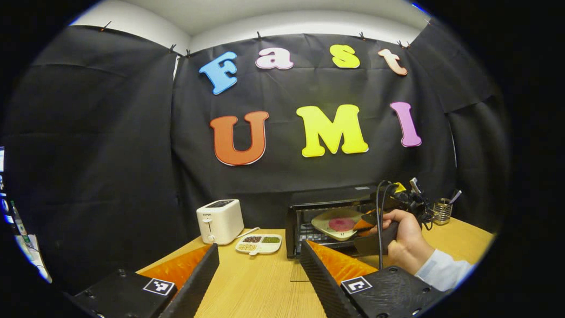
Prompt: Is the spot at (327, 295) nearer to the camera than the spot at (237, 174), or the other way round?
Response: Between the spot at (237, 174) and the spot at (327, 295), the one closer to the camera is the spot at (327, 295).

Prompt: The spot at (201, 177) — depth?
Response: The range from the camera to the spot at (201, 177) is 81.6 centimeters.

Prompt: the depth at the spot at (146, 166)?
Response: From where the picture was taken, the spot at (146, 166) is about 62.4 centimeters away.

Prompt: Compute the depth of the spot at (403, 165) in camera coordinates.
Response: In this image, the depth of the spot at (403, 165) is roughly 75.5 centimeters.

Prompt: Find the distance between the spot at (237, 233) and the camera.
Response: The spot at (237, 233) is at a depth of 60.4 centimeters.

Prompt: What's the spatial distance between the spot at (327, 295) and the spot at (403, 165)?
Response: The spot at (327, 295) and the spot at (403, 165) are 92.4 centimeters apart.

